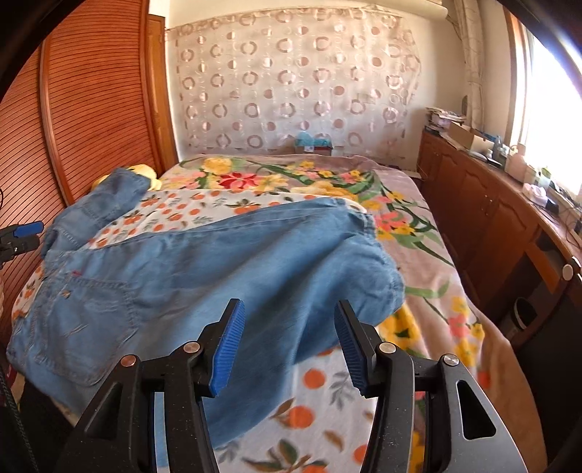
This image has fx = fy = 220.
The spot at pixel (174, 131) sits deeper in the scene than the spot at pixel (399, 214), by 102cm.
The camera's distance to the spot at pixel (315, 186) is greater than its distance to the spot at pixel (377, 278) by 83cm.
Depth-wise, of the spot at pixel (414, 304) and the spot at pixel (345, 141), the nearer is the spot at pixel (414, 304).
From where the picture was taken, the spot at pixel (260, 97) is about 164cm away.
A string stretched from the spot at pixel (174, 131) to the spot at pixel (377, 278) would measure 247cm.
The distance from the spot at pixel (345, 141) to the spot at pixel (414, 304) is 170cm.
